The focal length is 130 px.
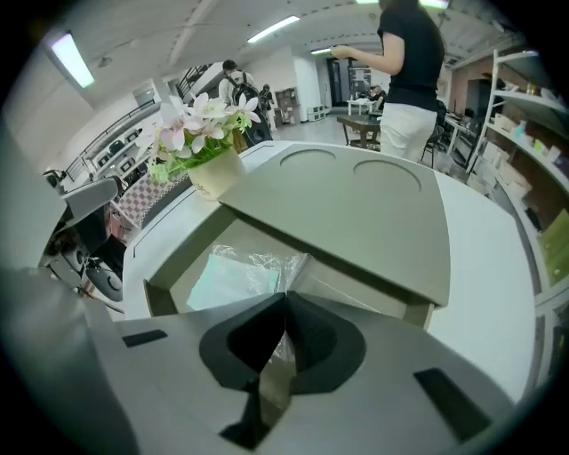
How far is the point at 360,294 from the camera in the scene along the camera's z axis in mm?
98

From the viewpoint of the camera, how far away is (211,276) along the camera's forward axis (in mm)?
135

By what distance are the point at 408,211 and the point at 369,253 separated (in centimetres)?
6.1

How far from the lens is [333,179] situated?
13.8cm

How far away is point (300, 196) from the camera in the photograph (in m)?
0.128

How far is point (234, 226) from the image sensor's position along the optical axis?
0.184 m

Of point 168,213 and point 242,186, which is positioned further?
point 168,213

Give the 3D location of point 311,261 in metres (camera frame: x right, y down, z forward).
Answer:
(0.025, 0.033, 0.126)

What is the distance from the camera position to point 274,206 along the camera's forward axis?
126 mm

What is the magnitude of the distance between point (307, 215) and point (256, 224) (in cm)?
8.7

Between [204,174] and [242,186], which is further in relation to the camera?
[204,174]

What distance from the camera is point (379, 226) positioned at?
9.0 cm

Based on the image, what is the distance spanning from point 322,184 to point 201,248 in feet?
0.554

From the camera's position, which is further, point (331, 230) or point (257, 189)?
point (257, 189)

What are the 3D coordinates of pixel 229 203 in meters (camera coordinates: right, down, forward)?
(-0.063, -0.026, 0.144)

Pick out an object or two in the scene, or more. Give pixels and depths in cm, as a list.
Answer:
- package (236, 276): 11.7 cm
- lid (356, 214): 10.1 cm

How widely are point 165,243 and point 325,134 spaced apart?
3.536 metres

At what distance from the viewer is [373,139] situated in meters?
1.349
